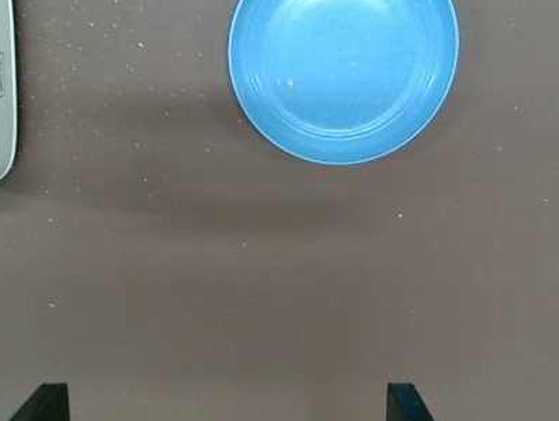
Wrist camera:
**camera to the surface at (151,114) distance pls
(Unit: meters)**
Somewhere near 0.500 m.

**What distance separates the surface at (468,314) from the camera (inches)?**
It's 23.6 in away.

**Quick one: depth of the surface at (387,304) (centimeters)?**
That's 59.0 cm.

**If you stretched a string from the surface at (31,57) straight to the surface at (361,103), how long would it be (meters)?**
Estimated: 0.304 m.

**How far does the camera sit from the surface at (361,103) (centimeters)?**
The surface at (361,103) sits about 49.5 cm away.

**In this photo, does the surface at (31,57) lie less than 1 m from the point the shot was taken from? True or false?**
True

